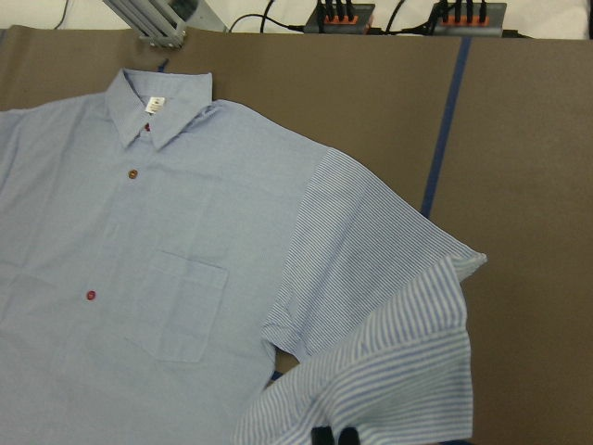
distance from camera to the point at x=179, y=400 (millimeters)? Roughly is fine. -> 474 millimetres.
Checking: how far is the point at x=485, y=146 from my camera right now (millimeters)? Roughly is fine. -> 430 millimetres.
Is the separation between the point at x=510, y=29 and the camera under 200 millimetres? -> No.
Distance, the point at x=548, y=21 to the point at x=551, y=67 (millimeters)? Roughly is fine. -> 157 millimetres.
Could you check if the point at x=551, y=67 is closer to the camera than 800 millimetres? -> Yes.
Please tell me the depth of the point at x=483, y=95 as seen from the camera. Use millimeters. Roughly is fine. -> 443 millimetres.
